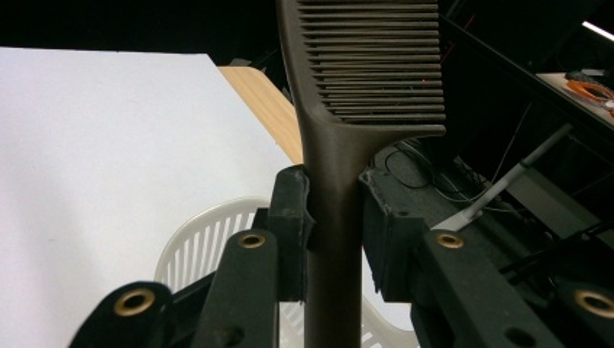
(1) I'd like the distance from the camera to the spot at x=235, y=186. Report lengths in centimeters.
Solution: That's 31.0 centimetres.
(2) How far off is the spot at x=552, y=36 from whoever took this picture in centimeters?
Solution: About 108.8 centimetres from the camera.
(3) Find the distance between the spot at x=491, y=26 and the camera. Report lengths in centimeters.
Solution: Looks like 125.4 centimetres.
